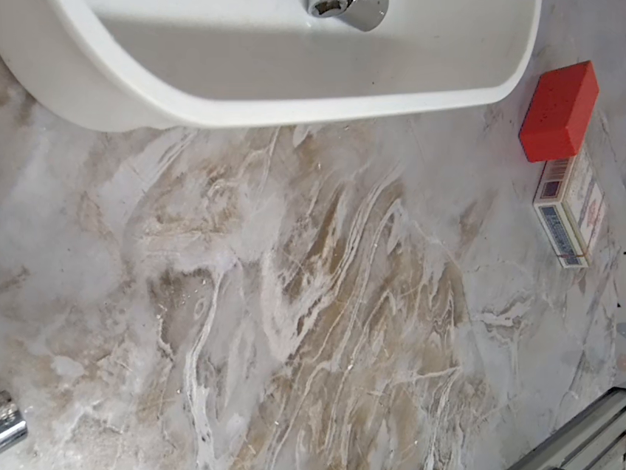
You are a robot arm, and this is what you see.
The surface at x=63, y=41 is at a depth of 109 mm.
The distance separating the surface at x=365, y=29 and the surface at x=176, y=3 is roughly 110 mm.
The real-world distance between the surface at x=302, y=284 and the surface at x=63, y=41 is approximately 169 mm.
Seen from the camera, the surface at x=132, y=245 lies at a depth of 181 mm.
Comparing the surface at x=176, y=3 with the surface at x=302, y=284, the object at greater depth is the surface at x=302, y=284.
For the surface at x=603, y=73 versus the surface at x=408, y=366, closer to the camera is the surface at x=408, y=366.
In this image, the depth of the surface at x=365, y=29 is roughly 281 mm.
